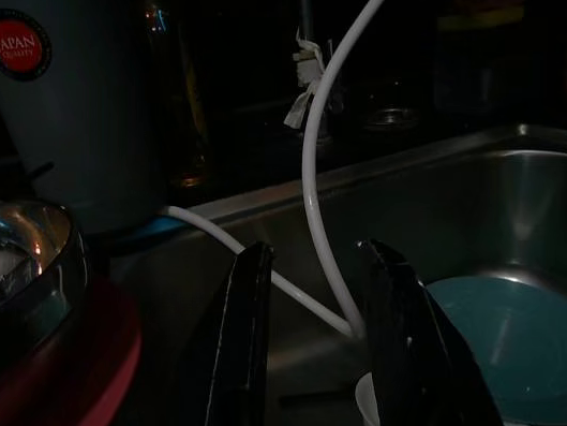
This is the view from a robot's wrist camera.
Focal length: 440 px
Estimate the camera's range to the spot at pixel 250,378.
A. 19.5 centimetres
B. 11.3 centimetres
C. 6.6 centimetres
C.
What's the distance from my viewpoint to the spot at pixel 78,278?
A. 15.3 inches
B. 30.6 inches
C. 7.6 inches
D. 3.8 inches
C.
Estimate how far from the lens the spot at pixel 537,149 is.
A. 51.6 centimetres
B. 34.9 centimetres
A.
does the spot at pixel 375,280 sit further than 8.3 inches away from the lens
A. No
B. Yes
A.
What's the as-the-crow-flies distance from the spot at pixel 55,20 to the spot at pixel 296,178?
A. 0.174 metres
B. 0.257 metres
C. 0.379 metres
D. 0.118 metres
B.
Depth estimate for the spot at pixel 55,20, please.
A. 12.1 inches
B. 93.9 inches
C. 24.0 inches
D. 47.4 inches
A.
